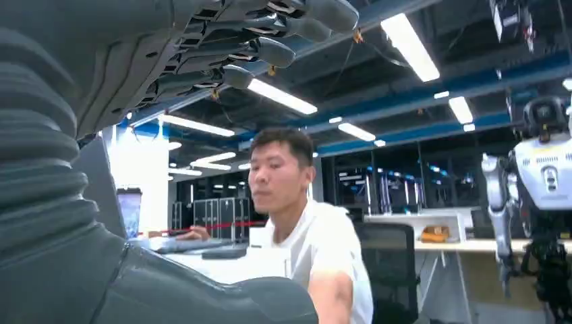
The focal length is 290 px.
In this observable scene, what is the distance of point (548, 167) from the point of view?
1.278 m

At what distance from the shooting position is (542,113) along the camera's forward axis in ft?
4.608

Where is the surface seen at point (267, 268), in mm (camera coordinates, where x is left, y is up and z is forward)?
(47, -184, 524)

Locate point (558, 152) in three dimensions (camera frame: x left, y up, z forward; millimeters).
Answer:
(-1173, 67, 1274)

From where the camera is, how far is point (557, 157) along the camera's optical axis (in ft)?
4.158

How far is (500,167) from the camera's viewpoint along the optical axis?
1.491 metres

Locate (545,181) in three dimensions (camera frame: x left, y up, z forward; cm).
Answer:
(-111.3, -6.5, 127.0)

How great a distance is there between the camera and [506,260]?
1405 millimetres

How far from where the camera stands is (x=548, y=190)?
1256mm

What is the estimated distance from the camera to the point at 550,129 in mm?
1369

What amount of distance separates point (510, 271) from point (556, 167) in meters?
0.541

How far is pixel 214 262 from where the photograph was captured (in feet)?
1.565

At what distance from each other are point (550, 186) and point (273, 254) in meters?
1.361

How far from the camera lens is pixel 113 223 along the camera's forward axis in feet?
1.879
